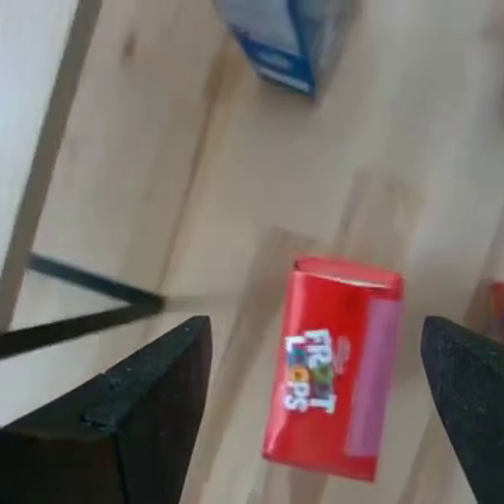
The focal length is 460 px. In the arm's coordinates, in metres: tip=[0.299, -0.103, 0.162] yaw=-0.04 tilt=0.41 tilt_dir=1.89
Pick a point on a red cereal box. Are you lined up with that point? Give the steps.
Red cereal box: pixel (343, 298)
Spot straight below the gripper: (327, 317)
Error right in the image ≈ 0.006 m
Error up in the image ≈ 0.006 m
Image right, in the arm's axes = (cos(yaw), sin(yaw)) = (cos(-0.04), sin(-0.04)) = (0.999, -0.040)
Image up, in the arm's axes = (-sin(yaw), cos(yaw)) = (0.040, 0.999)
Move = error right · image right + error up · image up = 0.006 · (0.999, -0.040) + 0.006 · (0.040, 0.999) = (0.006, 0.006) m
Target = tip + move = (0.299, -0.103) + (0.006, 0.006) = (0.305, -0.097) m
Length of the move = √(0.006² + 0.006²) = 0.008 m
Lined up (within 0.02 m)? 0.008 < 0.02, so yes
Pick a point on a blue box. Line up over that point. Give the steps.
Blue box: pixel (290, 32)
Spot straight below the gripper: (327, 317)
Error right in the image ≈ -0.016 m
Error up in the image ≈ 0.117 m
Image right, in the arm's axes = (cos(yaw), sin(yaw)) = (cos(-0.04), sin(-0.04)) = (0.999, -0.040)
Image up, in the arm's axes = (-sin(yaw), cos(yaw)) = (0.040, 0.999)
Move = error right · image right + error up · image up = -0.016 · (0.999, -0.040) + 0.117 · (0.040, 0.999) = (-0.011, 0.118) m
Target = tip + move = (0.299, -0.103) + (-0.011, 0.118) = (0.288, 0.015) m
Length of the move = √((-0.011)² + 0.118²) = 0.119 m
Lined up before moving (within 0.02 m)? 0.119 ≥ 0.02, so no
